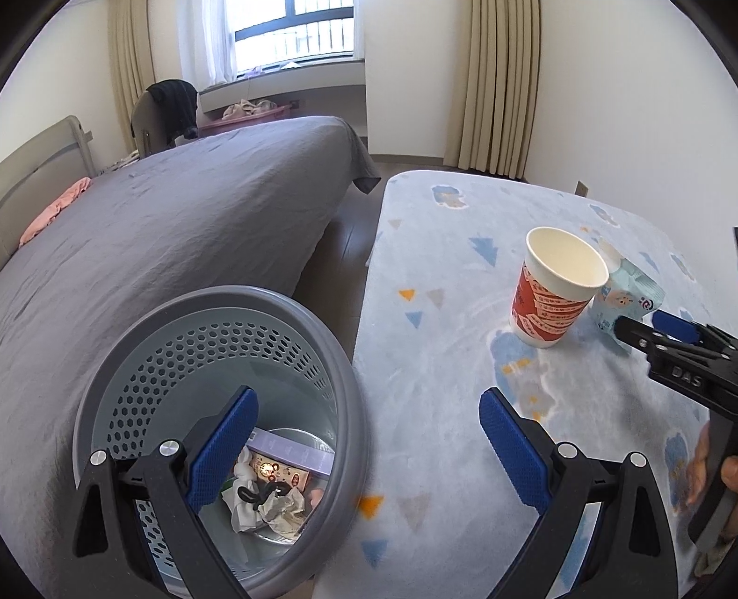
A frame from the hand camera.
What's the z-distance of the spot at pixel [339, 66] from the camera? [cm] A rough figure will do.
approx. 149 centimeters
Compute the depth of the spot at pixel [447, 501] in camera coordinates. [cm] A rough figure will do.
approx. 13 centimeters
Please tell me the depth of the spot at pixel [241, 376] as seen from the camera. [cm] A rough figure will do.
approx. 31 centimeters
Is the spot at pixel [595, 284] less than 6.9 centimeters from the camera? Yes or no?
no
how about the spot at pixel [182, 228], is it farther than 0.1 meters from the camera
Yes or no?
yes
